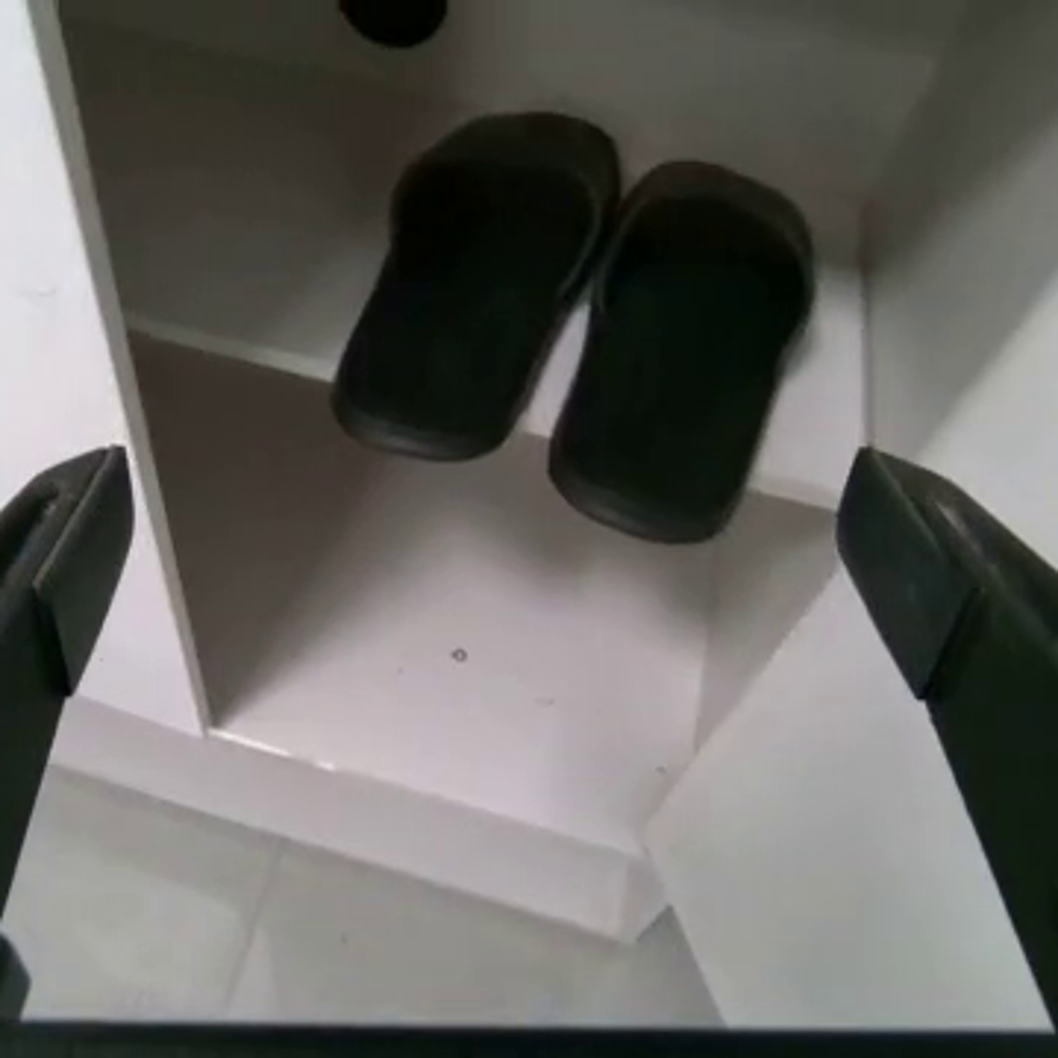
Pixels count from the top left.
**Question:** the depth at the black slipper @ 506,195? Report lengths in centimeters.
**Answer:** 41.6 cm

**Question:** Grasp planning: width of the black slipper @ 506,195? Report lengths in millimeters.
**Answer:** 78 mm

